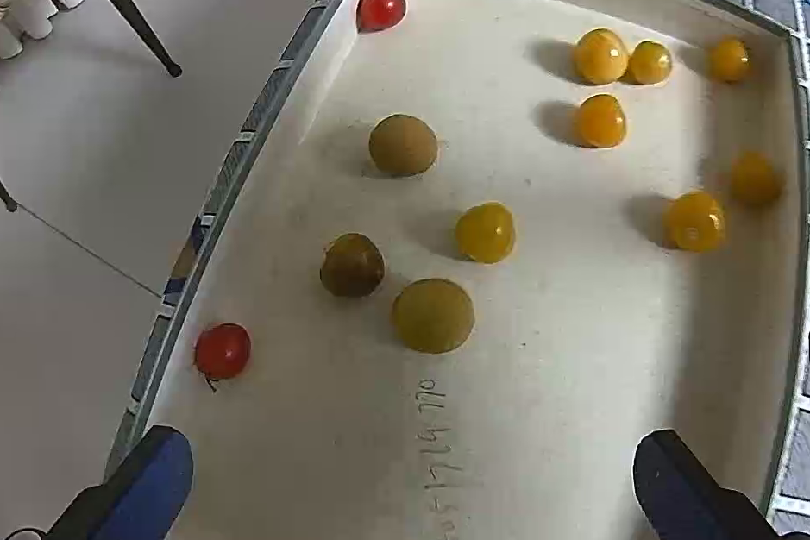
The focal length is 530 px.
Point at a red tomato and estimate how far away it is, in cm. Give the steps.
Position in the image: (224, 348)
Opposite edges: (222, 323), (222, 379)
Size in pixels = 379 - 323 = 56 px
True size ~ 2.0 cm
Depth = focal length * true size / size in pixels = 530 * 2.0 / 56 = 18.9 cm
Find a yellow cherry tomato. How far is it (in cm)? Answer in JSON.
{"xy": [694, 220], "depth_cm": 17.8}
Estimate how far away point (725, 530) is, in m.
0.068
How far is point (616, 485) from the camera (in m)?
0.170
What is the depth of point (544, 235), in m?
0.197
